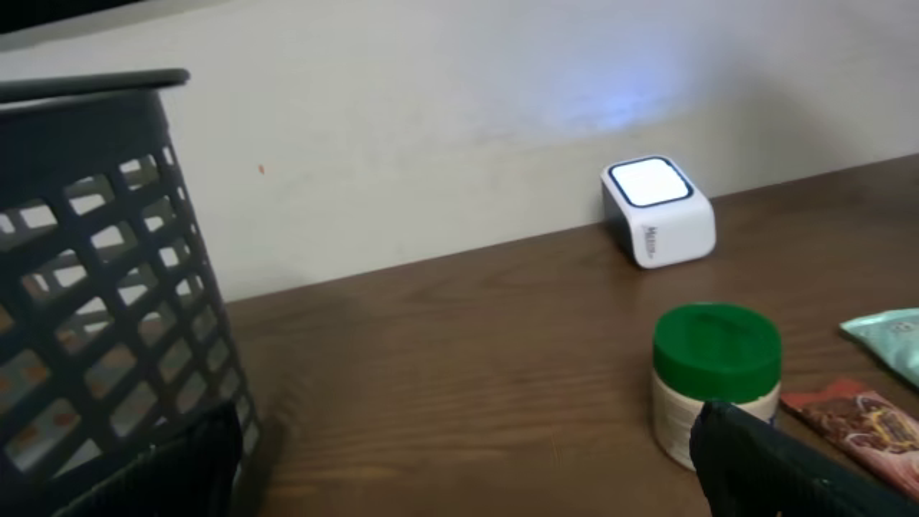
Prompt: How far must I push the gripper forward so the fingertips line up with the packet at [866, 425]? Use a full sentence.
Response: The approach depth from the fingertips to the packet at [866, 425] is about 12.4 centimetres.

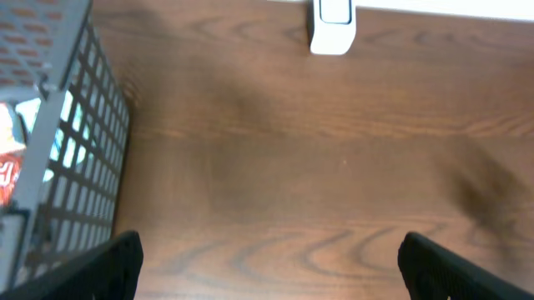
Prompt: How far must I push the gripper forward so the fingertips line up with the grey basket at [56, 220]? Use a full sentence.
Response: The approach depth from the fingertips to the grey basket at [56, 220] is about 11.0 centimetres.

